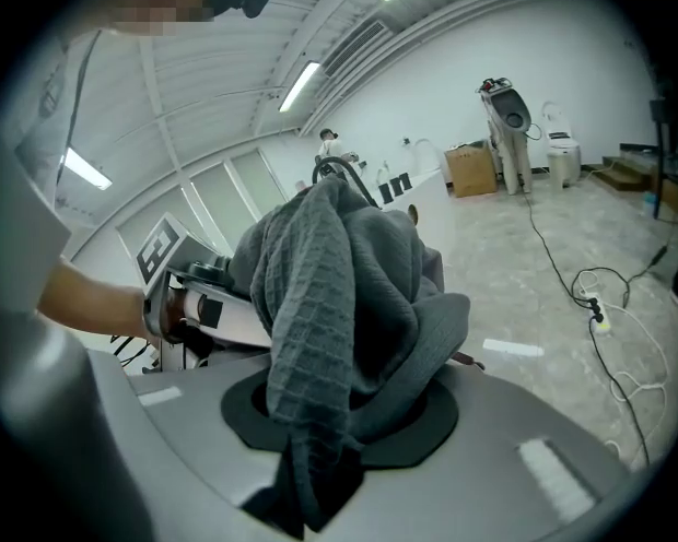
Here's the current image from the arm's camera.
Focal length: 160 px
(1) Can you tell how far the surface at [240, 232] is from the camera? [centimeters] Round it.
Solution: 303 cm
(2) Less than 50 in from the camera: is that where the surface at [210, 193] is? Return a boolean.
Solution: false
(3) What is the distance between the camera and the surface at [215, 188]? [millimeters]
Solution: 2670 mm
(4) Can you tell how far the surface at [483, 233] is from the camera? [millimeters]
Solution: 979 mm
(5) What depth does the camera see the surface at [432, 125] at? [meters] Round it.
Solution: 1.80 m
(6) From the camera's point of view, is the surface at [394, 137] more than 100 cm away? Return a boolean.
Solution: true
